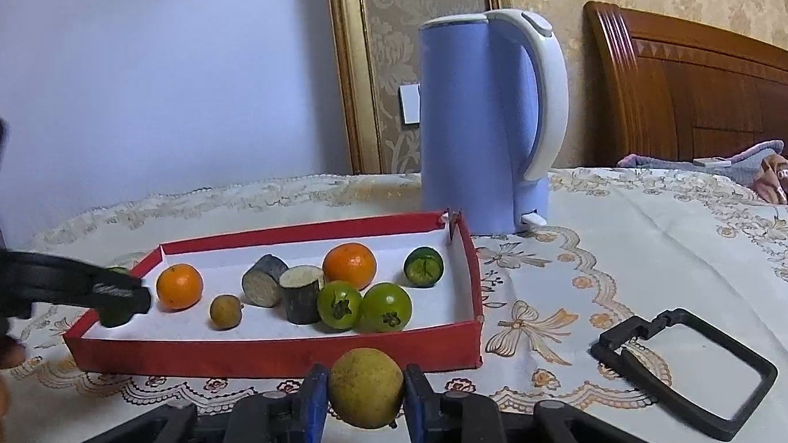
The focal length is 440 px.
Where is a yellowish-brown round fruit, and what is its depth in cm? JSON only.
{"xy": [364, 385], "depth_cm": 12.5}
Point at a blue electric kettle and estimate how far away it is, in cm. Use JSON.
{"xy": [493, 71], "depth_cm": 38.0}
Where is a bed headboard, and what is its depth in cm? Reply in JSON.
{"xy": [690, 89], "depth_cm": 84.3}
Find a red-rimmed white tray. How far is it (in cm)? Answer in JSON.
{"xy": [161, 344], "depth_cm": 26.7}
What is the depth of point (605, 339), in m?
0.249
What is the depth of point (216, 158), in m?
1.062
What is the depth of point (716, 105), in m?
0.846
